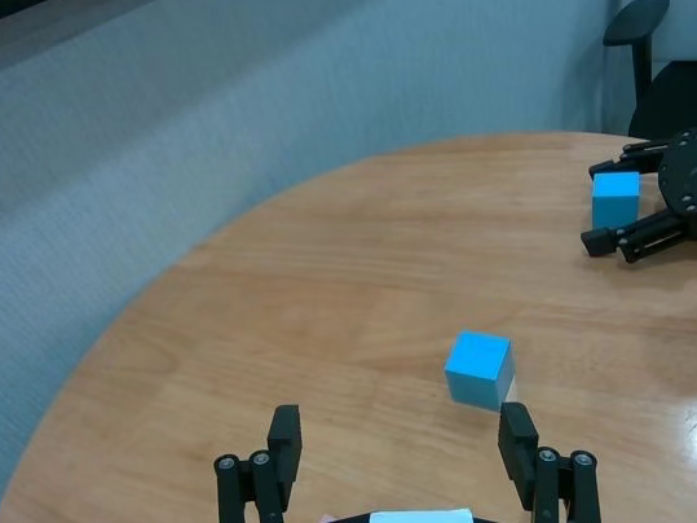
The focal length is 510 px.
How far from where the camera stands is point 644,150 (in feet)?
1.205

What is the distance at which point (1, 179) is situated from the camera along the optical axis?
0.399 meters

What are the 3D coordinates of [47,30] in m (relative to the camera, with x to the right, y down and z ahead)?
(-0.229, -0.176, 0.399)

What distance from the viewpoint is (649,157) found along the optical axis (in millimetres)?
364

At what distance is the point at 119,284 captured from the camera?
0.485 m

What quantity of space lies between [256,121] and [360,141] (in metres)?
0.168

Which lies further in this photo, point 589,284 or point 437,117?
point 437,117

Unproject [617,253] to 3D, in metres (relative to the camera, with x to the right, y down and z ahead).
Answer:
(0.189, -0.006, 0.348)

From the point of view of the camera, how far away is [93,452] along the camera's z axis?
0.355m

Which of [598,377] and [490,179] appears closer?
[598,377]

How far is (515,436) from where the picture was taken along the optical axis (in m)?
0.152

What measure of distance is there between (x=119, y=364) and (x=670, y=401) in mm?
395

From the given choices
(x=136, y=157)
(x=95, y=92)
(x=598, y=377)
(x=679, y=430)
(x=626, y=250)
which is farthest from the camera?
(x=136, y=157)

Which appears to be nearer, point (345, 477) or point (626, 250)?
point (345, 477)

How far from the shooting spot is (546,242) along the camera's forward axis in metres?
0.378

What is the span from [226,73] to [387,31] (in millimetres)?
253

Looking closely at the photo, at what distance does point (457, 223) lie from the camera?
42.9 centimetres

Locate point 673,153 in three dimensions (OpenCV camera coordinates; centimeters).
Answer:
(22.3, -7.4, 33.9)

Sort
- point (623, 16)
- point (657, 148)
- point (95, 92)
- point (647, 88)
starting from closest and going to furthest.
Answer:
1. point (657, 148)
2. point (95, 92)
3. point (623, 16)
4. point (647, 88)

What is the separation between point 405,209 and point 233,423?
0.241 metres

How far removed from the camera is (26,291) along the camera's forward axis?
428mm

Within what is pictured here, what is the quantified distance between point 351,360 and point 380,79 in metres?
0.455

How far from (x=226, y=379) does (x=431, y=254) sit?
0.184 metres
